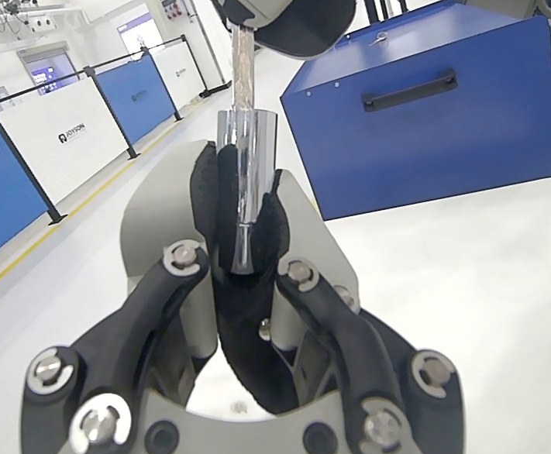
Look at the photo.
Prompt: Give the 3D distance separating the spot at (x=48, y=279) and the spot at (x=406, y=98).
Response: 243.6 cm

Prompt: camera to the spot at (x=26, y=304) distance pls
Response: 208.7 cm

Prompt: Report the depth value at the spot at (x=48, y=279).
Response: 228.5 cm

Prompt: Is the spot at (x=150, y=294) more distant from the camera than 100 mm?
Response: nope

